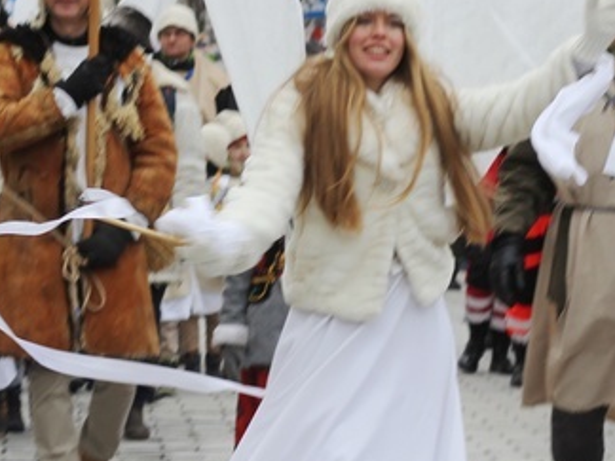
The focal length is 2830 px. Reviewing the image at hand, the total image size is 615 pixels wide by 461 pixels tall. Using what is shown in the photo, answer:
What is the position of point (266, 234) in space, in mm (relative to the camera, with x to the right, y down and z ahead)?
(-90, 8, 6248)

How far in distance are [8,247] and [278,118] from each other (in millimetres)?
2841

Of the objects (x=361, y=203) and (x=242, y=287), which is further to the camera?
(x=242, y=287)

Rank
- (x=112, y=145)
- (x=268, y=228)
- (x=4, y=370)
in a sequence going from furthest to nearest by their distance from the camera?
(x=4, y=370)
(x=112, y=145)
(x=268, y=228)

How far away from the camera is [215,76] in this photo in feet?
55.9

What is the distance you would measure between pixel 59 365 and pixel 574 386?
8.25ft

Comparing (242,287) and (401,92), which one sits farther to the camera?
(242,287)

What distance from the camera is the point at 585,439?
897 centimetres

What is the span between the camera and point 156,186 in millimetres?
9431

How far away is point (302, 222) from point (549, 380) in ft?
7.63

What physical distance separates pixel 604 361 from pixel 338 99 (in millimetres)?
2451

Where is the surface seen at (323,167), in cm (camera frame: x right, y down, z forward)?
(4, -15, 671)

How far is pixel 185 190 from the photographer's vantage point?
1141 cm

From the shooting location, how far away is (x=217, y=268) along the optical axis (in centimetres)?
608

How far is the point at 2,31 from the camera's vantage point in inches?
370

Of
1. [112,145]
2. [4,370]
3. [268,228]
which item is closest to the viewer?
[268,228]

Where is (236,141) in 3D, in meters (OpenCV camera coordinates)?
(-0.34, -0.43, 13.64)

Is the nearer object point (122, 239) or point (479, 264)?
point (122, 239)

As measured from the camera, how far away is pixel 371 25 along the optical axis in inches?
268

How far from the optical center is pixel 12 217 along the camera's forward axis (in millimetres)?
9522

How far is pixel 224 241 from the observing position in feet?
19.8

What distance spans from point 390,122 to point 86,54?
2.94 m

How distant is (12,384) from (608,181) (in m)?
4.70
